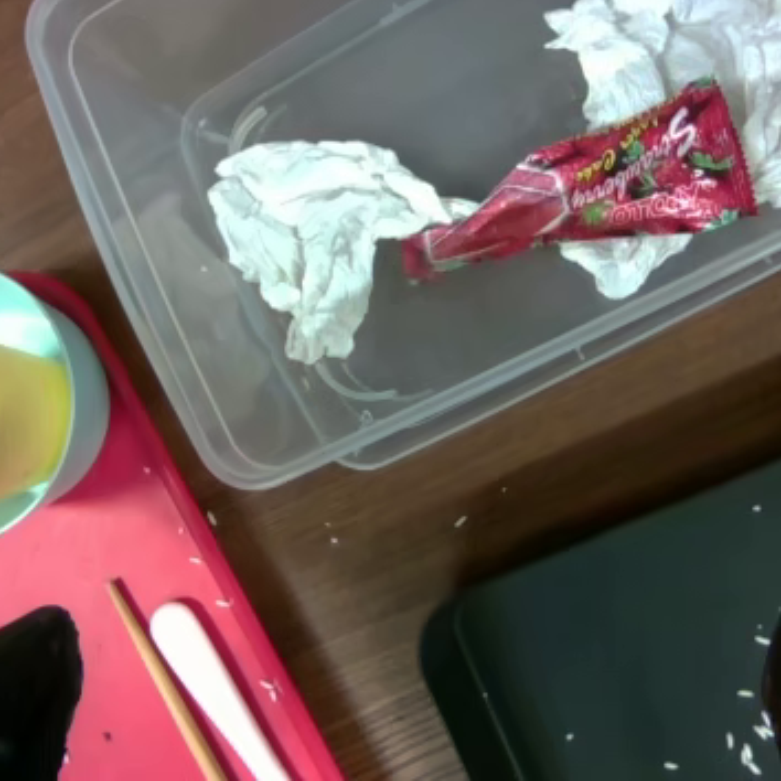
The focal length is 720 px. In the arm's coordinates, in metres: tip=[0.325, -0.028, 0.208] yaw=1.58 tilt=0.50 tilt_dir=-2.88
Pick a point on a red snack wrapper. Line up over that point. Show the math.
Red snack wrapper: pixel (640, 177)
Spot straight below the gripper: (491, 490)
Offset right in the image ≈ 0.059 m
Offset up in the image ≈ 0.122 m
Image right, in the arm's axes = (cos(yaw), sin(yaw)) = (cos(1.58), sin(1.58)) = (-0.009, 1.000)
Image up, in the arm's axes = (-sin(yaw), cos(yaw)) = (-1.000, -0.009)
Move = offset right * image right + offset up * image up = 0.059 * (-0.009, 1.000) + 0.122 * (-1.000, -0.009) = (-0.123, 0.058) m
Target = tip + move = (0.325, -0.028) + (-0.123, 0.058) = (0.202, 0.030) m
Length of the move = sqrt((-0.123)^2 + 0.058^2) = 0.136 m
Lined up already (within 0.02 m)? 0.136 >= 0.02, so no
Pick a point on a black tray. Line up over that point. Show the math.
Black tray: pixel (592, 656)
Spot straight below the gripper: (491, 490)
Offset right in the image ≈ 0.042 m
Offset up in the image ≈ -0.068 m
Image right, in the arm's axes = (cos(yaw), sin(yaw)) = (cos(1.58), sin(1.58)) = (-0.009, 1.000)
Image up, in the arm's axes = (-sin(yaw), cos(yaw)) = (-1.000, -0.009)
Move = offset right * image right + offset up * image up = 0.042 * (-0.009, 1.000) + (-0.068) * (-1.000, -0.009) = (0.068, 0.043) m
Target = tip + move = (0.325, -0.028) + (0.068, 0.043) = (0.393, 0.015) m
Length of the move = sqrt(0.068^2 + 0.043^2) = 0.080 m
Lined up already (within 0.02 m)? 0.080 >= 0.02, so no
